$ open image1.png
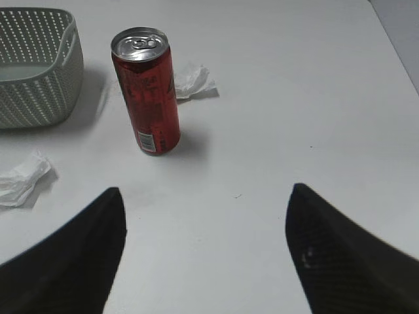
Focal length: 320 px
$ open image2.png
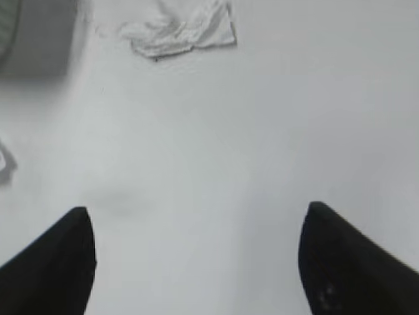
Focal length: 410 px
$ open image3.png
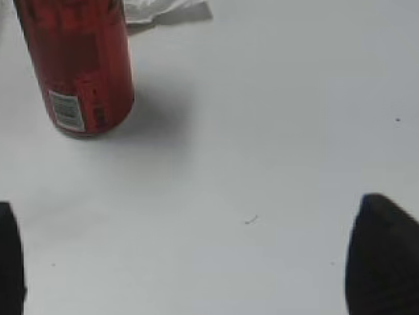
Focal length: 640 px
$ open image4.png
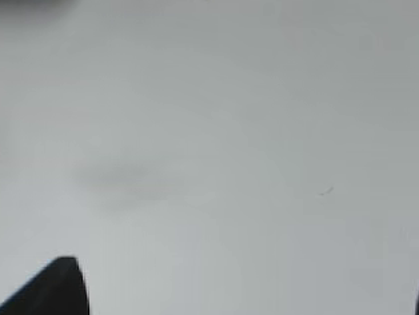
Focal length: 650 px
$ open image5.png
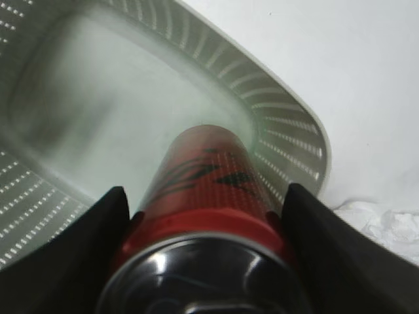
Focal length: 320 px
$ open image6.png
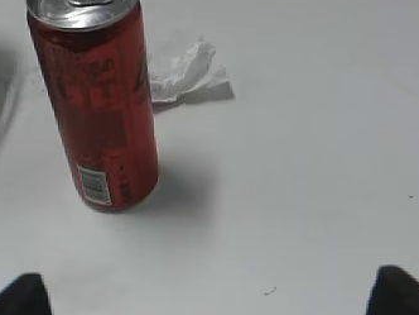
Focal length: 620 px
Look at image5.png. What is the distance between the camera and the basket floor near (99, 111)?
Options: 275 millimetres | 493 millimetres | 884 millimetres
275 millimetres

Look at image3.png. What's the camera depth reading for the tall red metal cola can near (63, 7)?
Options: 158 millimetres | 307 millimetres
307 millimetres

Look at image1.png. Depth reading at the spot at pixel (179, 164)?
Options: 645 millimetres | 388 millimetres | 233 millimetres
388 millimetres

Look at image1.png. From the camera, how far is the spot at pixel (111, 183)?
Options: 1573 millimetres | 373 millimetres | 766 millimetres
373 millimetres

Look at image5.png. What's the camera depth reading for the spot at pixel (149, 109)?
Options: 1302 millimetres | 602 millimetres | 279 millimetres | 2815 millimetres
279 millimetres

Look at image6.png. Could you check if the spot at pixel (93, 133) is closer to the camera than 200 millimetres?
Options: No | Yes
No

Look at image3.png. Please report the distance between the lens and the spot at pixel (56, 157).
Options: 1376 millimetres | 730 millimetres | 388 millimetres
388 millimetres

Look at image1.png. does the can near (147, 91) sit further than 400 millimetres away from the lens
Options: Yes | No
No

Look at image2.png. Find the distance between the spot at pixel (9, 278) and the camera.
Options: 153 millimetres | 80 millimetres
80 millimetres

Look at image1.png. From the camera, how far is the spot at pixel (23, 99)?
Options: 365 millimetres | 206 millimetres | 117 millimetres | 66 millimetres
365 millimetres

